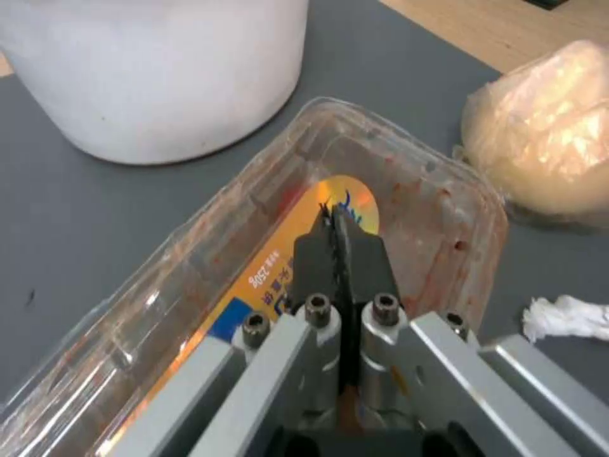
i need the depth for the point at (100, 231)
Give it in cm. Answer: ~16.6 centimetres
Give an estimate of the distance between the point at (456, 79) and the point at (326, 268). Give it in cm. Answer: ~20.1 centimetres
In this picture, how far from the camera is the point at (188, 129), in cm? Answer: ~17.9 centimetres
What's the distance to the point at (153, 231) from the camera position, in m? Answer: ~0.165 metres
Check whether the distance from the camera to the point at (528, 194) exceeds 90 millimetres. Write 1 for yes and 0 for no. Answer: 1
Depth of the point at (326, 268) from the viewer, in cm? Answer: ~10.5 centimetres
